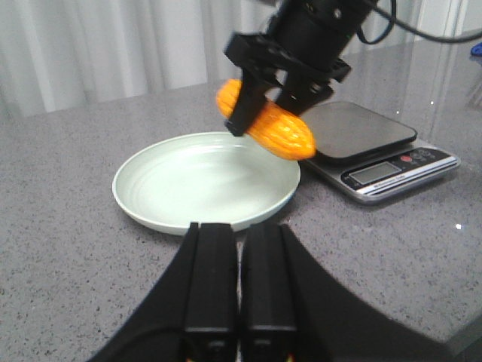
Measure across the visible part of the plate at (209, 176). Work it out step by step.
Physical size ≈ 19.0 cm
Edge pixels: (112, 189), (299, 175)
Apparent size = √((299 − 112)² + (189 − 175)²) = 188 px
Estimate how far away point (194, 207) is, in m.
0.380
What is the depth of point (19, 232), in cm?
36.3
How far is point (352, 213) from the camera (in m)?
0.366
